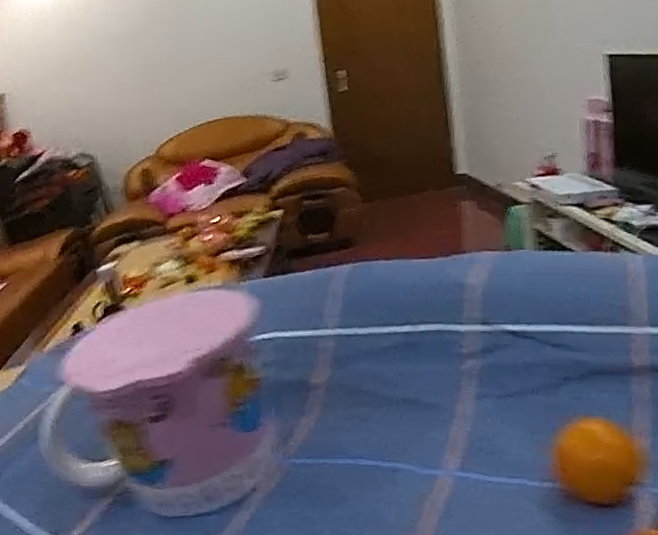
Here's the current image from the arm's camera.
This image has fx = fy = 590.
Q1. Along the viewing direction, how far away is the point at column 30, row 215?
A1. 3.59 m

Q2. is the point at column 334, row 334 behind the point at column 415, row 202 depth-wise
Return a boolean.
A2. false

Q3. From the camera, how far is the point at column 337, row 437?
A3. 0.30 m

